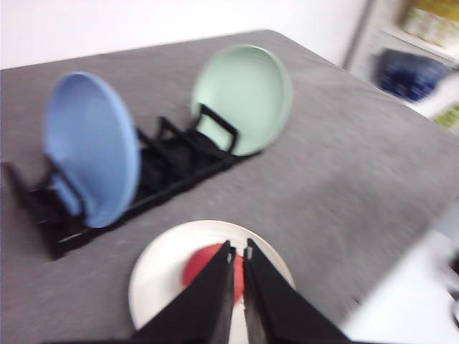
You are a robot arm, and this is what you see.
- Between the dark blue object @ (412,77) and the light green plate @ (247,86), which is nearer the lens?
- The light green plate.
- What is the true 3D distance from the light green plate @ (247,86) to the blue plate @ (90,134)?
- About 0.298 m.
